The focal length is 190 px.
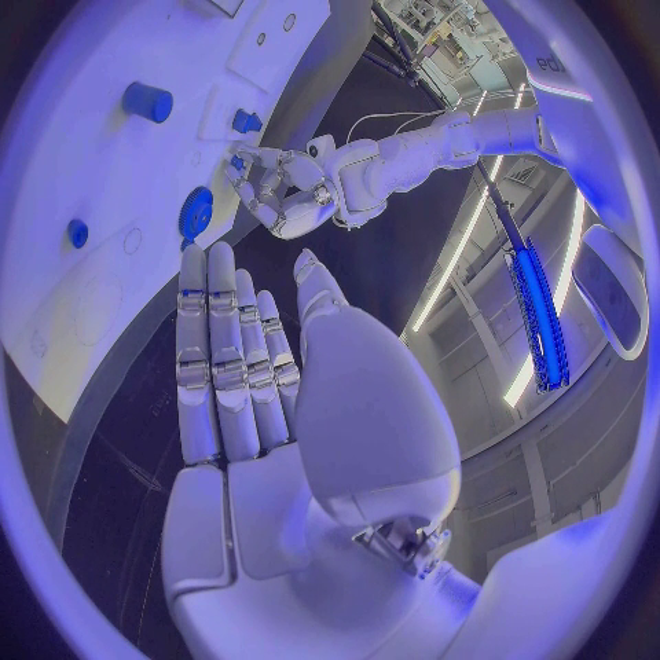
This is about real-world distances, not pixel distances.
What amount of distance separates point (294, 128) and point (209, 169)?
1.044 ft

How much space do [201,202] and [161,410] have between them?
0.707 metres

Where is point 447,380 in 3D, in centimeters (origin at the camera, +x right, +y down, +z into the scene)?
(177.7, 58.8, 227.1)

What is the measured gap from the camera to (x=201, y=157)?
0.154 metres

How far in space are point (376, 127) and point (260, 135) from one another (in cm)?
49.4

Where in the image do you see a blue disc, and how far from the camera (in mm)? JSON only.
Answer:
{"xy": [197, 212], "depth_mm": 189}

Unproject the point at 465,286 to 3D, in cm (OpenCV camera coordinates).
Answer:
(207.2, -49.7, 221.5)

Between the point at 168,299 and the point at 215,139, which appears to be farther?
the point at 168,299

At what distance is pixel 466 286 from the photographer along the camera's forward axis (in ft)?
7.261

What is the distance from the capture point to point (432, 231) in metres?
0.933

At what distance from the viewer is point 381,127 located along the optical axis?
0.493 meters

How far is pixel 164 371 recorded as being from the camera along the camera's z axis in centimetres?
60.5

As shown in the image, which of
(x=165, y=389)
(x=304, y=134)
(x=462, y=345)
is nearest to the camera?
(x=304, y=134)

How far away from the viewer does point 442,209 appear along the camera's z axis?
35.27 inches

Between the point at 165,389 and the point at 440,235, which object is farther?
the point at 440,235

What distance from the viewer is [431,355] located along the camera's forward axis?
2.501 meters

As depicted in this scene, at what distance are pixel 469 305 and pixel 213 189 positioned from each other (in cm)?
259.2

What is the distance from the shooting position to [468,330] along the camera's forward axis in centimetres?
216.3
